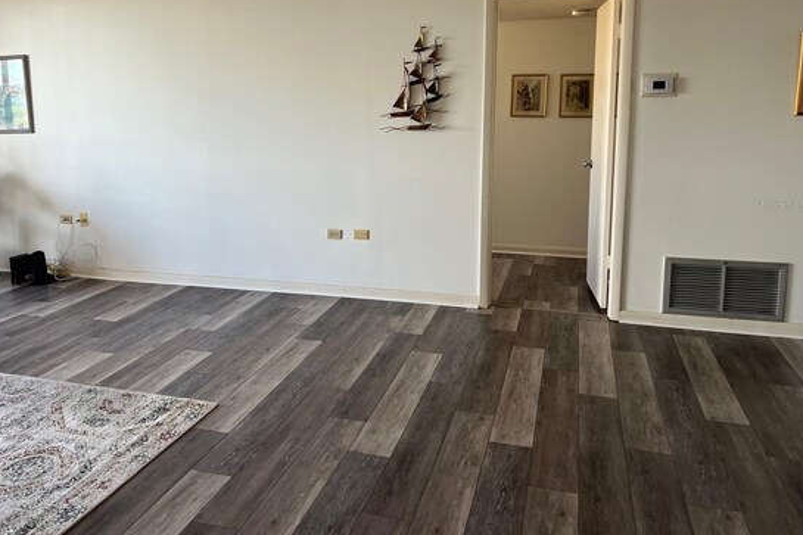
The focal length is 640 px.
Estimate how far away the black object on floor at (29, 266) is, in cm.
524.6
